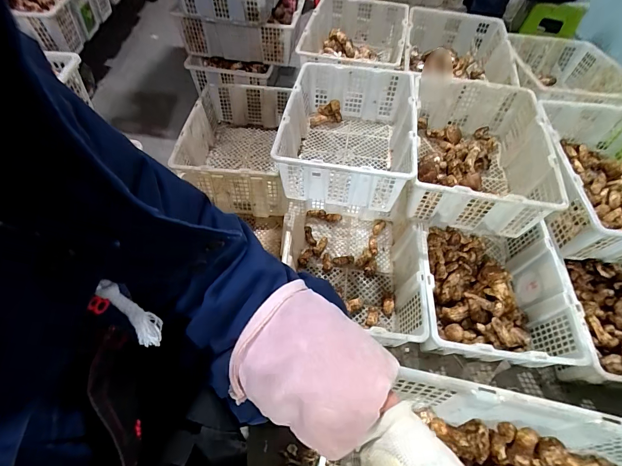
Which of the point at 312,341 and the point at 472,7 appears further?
the point at 472,7

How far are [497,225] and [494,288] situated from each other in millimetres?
192

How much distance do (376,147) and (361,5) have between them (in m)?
0.671

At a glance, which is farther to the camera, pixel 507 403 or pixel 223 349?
pixel 507 403

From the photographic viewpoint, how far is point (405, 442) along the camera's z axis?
0.265 m

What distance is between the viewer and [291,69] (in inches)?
62.56

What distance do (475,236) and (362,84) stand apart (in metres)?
0.619

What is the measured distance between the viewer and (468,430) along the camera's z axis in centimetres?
53.5

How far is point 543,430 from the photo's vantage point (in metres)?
0.501

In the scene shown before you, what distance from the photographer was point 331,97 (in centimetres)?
112.6

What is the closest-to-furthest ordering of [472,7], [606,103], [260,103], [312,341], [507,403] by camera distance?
[312,341]
[507,403]
[606,103]
[260,103]
[472,7]

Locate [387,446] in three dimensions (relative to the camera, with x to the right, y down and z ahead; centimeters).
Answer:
(6.2, 17.5, 27.0)

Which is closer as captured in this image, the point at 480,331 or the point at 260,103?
the point at 480,331

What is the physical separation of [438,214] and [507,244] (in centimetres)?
37.4

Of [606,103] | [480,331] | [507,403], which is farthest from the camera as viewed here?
[606,103]

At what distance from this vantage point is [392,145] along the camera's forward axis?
3.421ft

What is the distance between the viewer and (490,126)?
108.1 cm

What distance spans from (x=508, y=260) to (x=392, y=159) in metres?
0.496

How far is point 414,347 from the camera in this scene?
2.922 ft

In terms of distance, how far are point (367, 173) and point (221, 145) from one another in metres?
0.748

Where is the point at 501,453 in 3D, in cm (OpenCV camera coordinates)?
(28.8, 33.4, 50.0)

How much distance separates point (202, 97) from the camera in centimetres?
132.8

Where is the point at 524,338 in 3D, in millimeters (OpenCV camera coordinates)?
(558, 275, 863)
